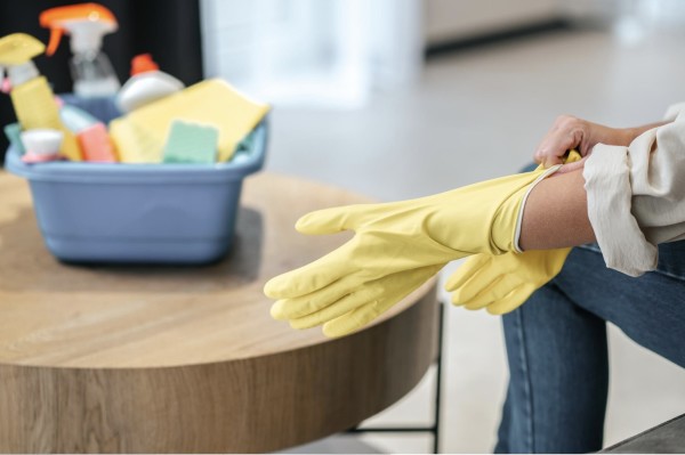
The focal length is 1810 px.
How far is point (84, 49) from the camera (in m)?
2.579
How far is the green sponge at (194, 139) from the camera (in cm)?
239.5
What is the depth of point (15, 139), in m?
2.377
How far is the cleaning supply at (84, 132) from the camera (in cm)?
246.1
